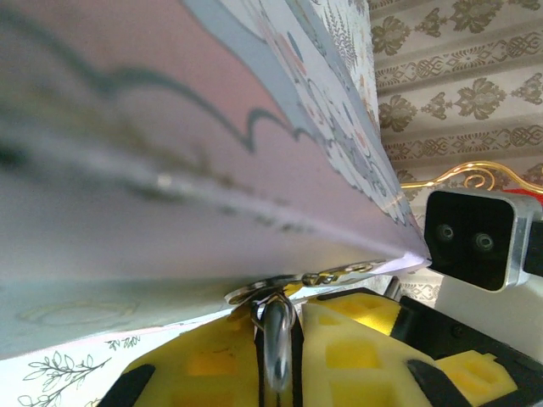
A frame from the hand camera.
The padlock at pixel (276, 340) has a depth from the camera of 6.1 cm.
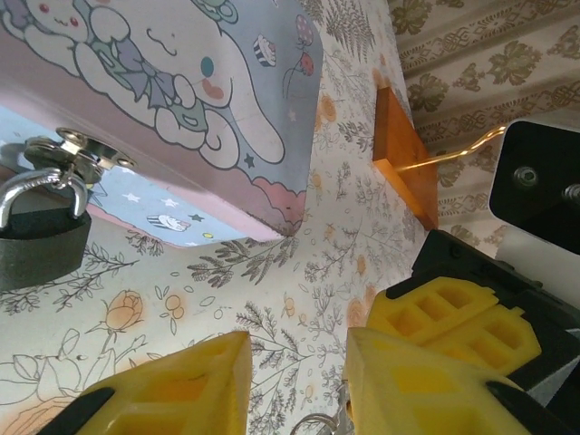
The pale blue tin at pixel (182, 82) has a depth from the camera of 11.7 cm.
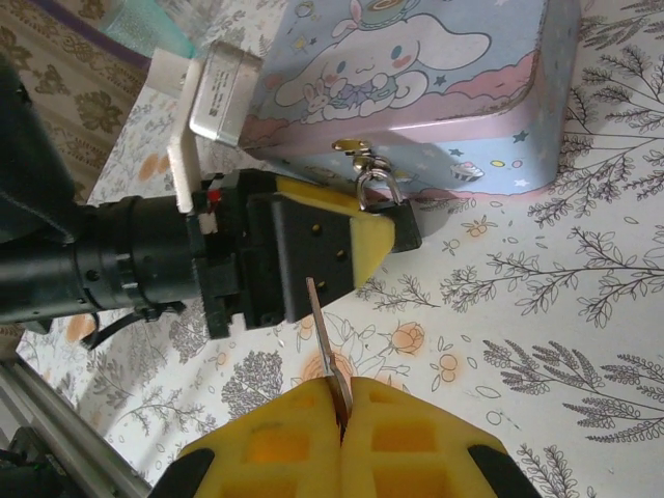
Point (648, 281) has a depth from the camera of 16.7 cm.
